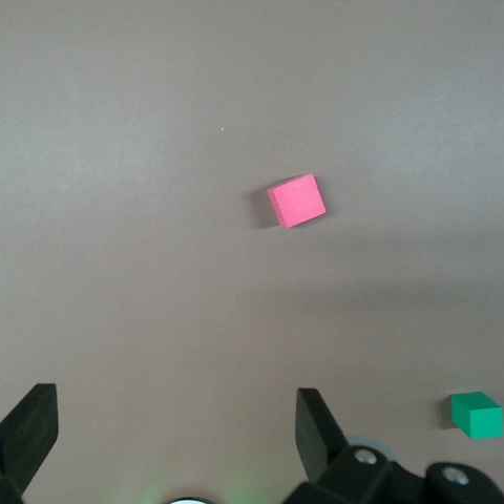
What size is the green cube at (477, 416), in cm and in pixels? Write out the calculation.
True size ≈ 7.3 cm
Edge pixels: (477, 392), (477, 438)
Size in pixels = 438 - 392 = 46 px
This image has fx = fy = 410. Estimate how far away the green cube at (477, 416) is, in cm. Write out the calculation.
Depth = focal length * true size / size in pixels = 410 * 7.3 / 46 = 65.1 cm
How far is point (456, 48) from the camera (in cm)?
58.7
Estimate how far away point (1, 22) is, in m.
0.602
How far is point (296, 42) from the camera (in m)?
0.593
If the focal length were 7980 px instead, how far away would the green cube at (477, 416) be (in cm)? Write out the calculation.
Depth = focal length * true size / size in pixels = 7980 * 7.3 / 46 = 1266.4 cm
